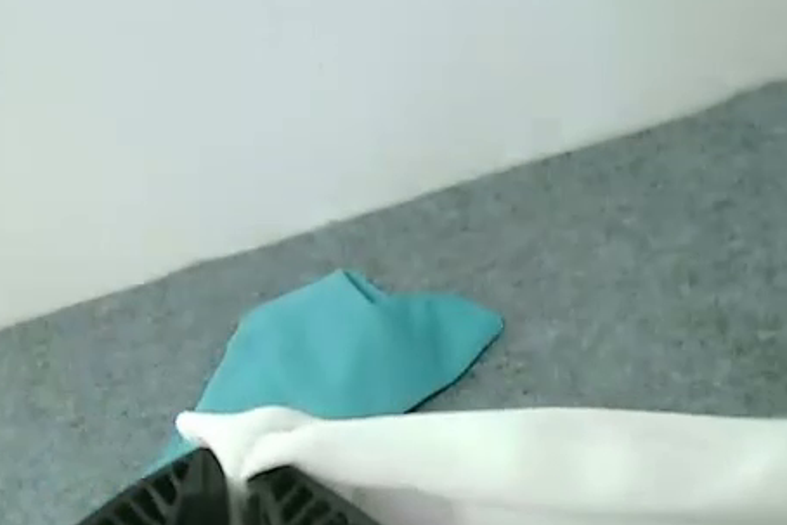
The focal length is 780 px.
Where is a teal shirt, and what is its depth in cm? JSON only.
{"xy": [344, 357], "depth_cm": 43.3}
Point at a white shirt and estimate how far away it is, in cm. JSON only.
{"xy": [560, 496], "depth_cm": 15.0}
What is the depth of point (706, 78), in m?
0.54
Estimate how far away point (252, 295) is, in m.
0.56
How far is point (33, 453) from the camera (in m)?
0.52
